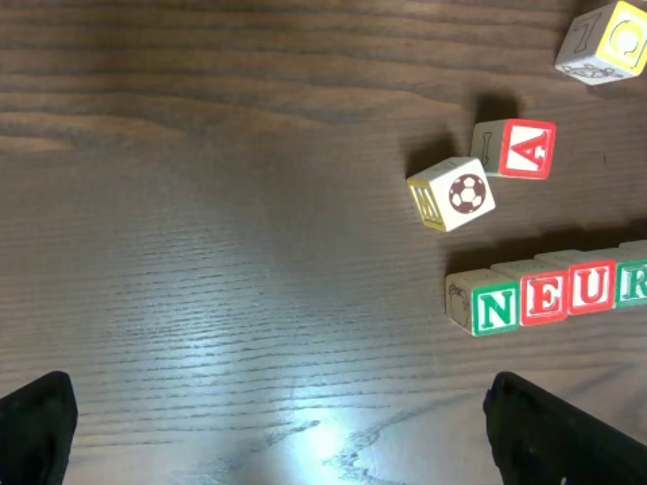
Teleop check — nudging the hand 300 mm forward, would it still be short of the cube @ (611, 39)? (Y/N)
N
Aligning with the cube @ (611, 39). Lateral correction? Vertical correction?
176 mm to the right, 68 mm up
